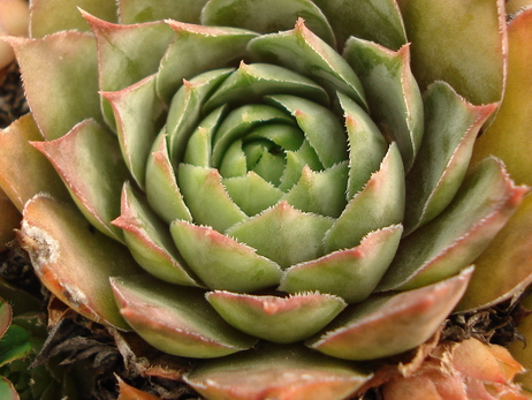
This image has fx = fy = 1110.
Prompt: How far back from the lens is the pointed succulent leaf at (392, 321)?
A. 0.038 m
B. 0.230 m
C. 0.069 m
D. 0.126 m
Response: D.

